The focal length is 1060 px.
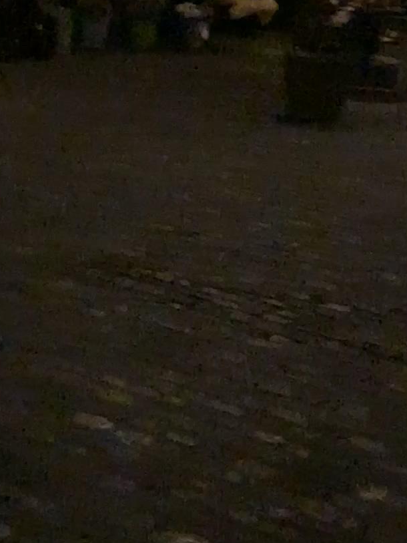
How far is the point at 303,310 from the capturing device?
378 centimetres

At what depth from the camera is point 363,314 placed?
12.5 ft

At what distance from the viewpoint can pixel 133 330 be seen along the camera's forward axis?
11.3ft

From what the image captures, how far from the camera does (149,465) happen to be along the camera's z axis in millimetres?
2650

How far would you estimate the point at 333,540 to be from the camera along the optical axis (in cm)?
240
